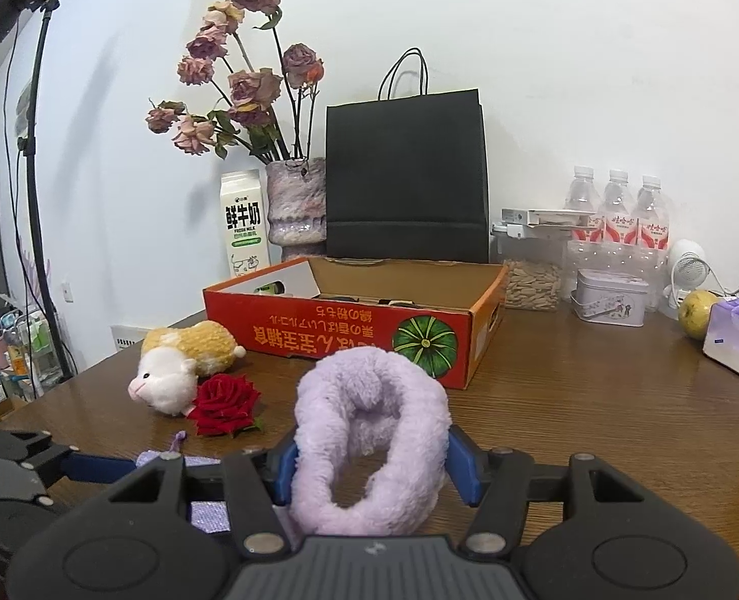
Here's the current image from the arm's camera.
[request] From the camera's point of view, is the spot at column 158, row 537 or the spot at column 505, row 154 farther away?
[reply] It's the spot at column 505, row 154.
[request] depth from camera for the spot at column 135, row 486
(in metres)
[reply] The depth is 0.066 m.
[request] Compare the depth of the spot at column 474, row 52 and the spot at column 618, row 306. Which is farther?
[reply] That's the spot at column 474, row 52.
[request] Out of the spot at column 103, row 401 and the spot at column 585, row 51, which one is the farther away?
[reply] Probably the spot at column 585, row 51.
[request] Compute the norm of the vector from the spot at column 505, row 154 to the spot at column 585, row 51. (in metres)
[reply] Around 0.259 m, point to point.
